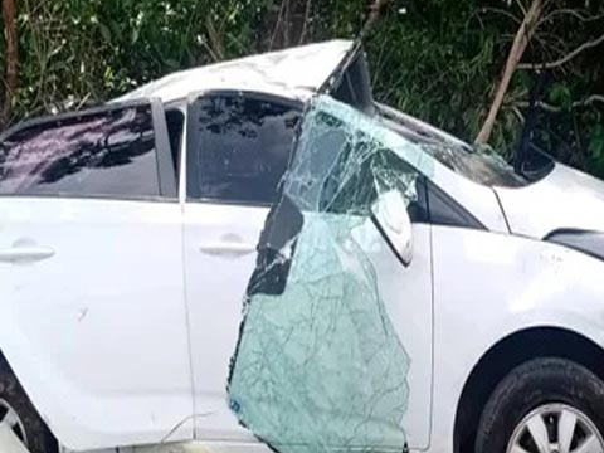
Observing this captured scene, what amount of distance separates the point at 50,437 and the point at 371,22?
356 cm

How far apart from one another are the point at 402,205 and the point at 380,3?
10.2 feet

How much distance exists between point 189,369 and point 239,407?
25 centimetres

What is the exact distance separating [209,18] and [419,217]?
314cm

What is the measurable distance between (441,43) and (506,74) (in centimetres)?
48

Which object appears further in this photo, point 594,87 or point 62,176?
point 594,87

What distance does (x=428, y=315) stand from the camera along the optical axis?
3858 millimetres

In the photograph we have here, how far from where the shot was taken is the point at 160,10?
645 cm

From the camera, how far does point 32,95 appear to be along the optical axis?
672cm

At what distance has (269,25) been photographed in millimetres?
6822

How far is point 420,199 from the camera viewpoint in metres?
3.95

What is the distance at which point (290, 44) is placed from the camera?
6.85 m

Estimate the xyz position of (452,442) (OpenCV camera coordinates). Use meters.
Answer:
(0.57, 0.81, 3.91)

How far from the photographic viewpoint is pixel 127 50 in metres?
6.83

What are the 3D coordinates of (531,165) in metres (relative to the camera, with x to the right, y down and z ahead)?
(1.11, -0.29, 4.97)

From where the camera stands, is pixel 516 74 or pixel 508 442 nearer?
pixel 508 442

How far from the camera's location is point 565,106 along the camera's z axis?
22.4 feet

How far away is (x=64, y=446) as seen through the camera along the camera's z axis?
428 cm

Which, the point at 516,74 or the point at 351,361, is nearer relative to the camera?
the point at 351,361

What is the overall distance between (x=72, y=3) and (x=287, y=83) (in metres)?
2.41

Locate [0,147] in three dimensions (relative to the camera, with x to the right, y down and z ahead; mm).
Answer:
(-1323, -346, 4564)
